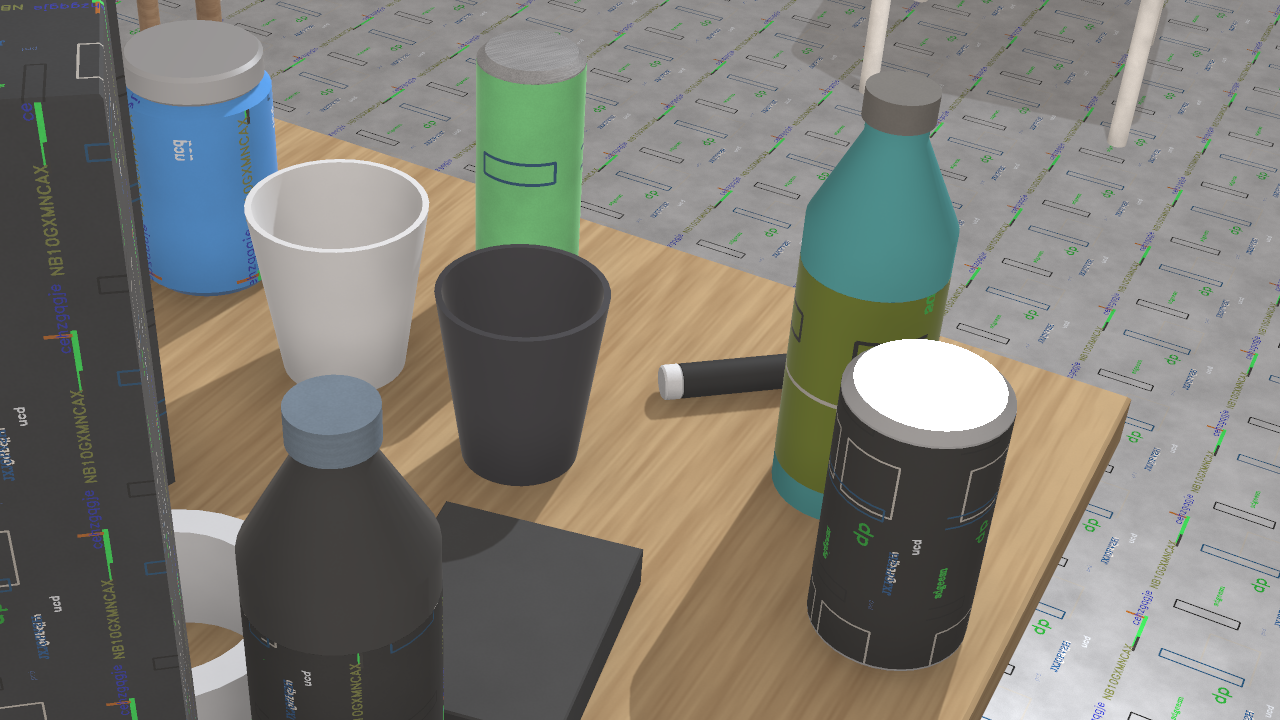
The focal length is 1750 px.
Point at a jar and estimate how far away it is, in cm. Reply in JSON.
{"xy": [199, 150], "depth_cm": 83.5}
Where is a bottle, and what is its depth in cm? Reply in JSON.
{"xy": [864, 270], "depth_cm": 69.8}
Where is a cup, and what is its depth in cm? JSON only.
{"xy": [521, 377], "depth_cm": 73.7}
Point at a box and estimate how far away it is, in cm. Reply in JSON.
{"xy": [527, 614], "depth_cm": 68.6}
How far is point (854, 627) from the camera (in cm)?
69.1
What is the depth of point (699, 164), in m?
2.474
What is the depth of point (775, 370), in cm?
84.2
